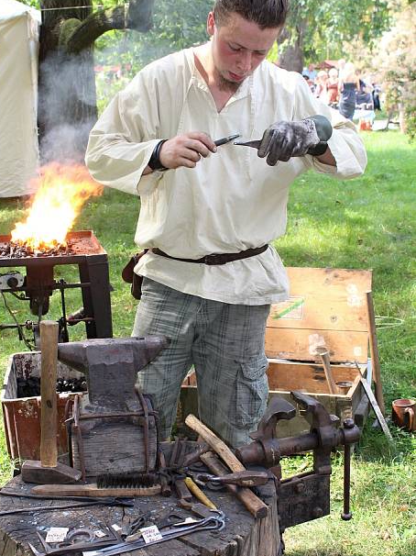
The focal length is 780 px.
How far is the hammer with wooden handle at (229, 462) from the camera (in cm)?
224.2
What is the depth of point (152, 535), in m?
1.92
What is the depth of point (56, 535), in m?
1.91
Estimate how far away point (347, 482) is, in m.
2.36
